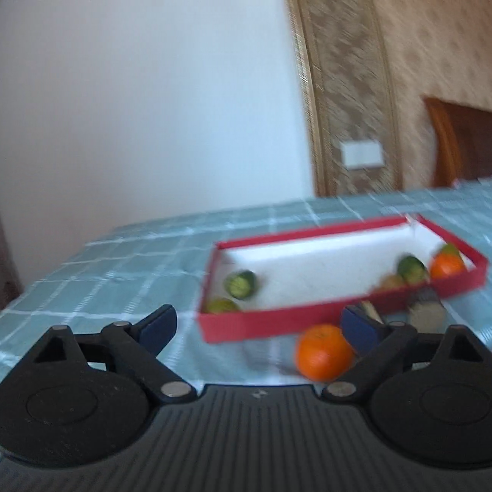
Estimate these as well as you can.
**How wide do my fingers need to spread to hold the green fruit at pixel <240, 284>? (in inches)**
1.4 in

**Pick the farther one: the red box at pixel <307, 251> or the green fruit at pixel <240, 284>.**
The red box

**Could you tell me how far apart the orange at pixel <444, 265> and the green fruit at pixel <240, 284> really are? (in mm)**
224 mm

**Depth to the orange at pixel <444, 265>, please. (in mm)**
254 mm

